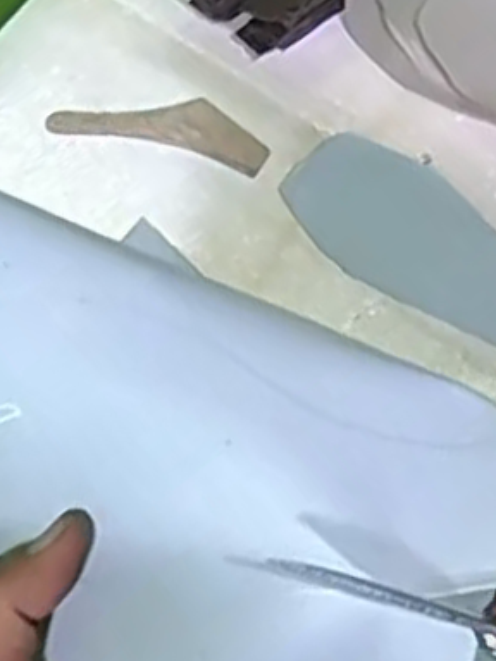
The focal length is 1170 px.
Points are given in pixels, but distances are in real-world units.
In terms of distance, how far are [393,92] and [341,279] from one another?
5.62 inches

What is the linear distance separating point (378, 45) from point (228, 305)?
479 millimetres

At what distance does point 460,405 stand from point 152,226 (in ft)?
1.320

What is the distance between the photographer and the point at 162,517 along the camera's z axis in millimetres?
358

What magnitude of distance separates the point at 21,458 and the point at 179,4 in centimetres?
54.5

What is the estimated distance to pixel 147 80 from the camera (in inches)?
32.08

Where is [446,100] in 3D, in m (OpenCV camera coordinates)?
(0.137, -0.158, 0.797)

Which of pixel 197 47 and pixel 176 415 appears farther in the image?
pixel 197 47

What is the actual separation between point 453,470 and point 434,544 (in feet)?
0.099

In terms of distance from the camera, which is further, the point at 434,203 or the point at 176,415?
the point at 434,203

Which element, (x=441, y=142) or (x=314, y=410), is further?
(x=441, y=142)

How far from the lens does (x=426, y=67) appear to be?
2.614 ft

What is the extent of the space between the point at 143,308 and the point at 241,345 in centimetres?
3.5

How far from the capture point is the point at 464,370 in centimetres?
75.2

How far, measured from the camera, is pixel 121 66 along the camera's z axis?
0.815 m

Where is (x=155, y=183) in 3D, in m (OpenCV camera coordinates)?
(-0.062, -0.100, 0.786)

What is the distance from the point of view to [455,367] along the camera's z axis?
0.753 metres

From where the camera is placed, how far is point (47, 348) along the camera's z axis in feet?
1.169

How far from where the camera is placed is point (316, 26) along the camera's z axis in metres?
0.813

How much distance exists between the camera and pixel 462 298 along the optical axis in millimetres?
765

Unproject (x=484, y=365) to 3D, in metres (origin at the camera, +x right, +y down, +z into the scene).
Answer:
(0.151, 0.022, 0.751)
